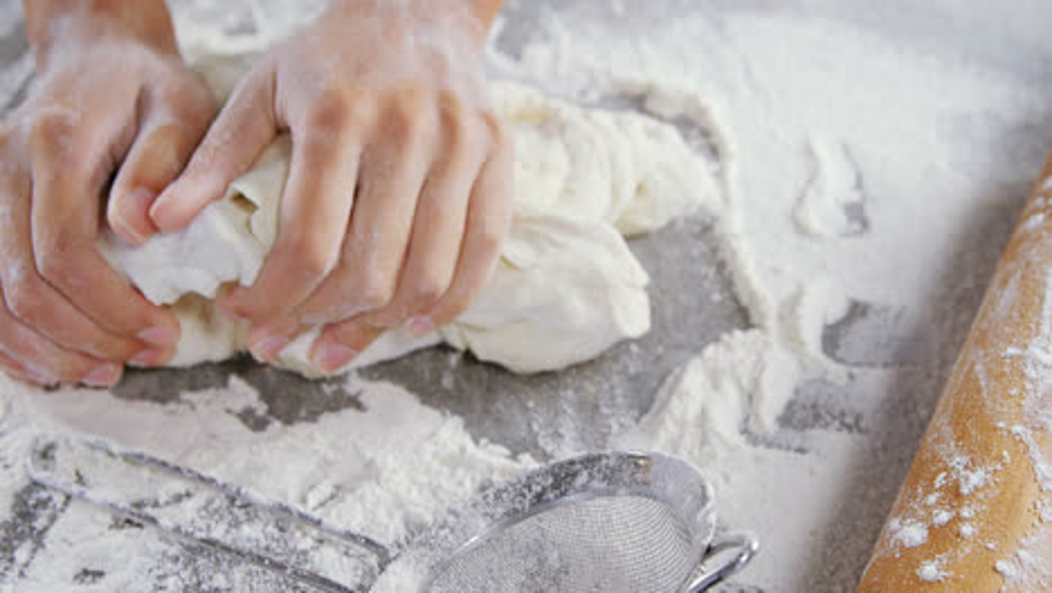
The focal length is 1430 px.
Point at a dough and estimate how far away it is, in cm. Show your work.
Location: (536, 266)
Endpoints: (140, 288), (715, 203)
Size in the image = sqrt((715 - 140)**2 + (288 - 203)**2) = 581 px
Physical size ~ 24.0 cm
Depth = focal length * physical size / size in the image = 1430 * 24.0 / 581 = 59.1 cm
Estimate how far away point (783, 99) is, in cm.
72.1
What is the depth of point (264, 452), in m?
0.571
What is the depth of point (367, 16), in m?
0.578
